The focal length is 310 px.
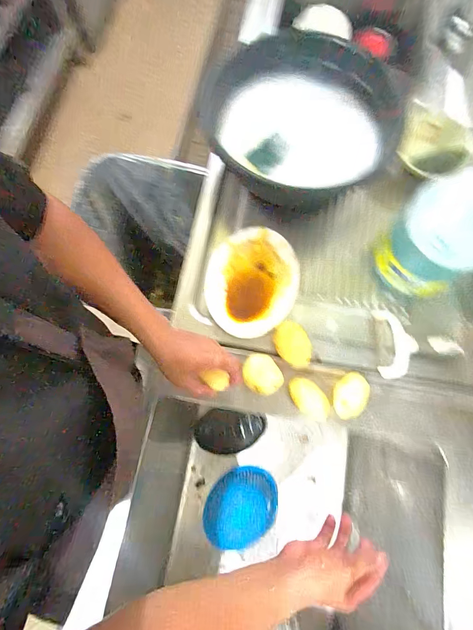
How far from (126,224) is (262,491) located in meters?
0.963

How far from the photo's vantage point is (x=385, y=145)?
0.699 metres

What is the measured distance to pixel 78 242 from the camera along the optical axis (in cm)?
42.5

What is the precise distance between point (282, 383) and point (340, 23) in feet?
4.181

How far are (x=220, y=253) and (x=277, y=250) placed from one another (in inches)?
4.62

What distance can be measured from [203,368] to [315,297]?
0.928ft

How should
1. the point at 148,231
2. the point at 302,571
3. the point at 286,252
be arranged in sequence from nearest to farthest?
the point at 302,571 → the point at 286,252 → the point at 148,231

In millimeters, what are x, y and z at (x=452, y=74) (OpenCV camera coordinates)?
(590, -659, 814)

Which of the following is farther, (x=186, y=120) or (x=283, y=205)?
(x=186, y=120)

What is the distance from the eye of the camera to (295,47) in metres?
0.688

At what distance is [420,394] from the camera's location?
1.812ft

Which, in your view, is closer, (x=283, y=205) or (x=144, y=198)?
(x=283, y=205)

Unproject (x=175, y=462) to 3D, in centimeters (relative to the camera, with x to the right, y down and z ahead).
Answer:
(-19.4, 46.9, 101.4)

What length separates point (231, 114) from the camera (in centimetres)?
85.7

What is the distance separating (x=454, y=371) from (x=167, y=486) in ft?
2.793

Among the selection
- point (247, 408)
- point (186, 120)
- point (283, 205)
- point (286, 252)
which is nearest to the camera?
point (247, 408)

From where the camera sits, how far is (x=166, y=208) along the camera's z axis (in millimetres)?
967

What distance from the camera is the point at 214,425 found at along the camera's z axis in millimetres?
1053

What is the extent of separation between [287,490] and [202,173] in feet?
3.309

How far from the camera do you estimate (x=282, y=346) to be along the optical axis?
57.1 centimetres

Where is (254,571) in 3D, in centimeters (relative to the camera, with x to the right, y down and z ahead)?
(2.3, 32.4, 40.5)

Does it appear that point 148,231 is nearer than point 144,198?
No

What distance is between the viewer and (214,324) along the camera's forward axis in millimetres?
598
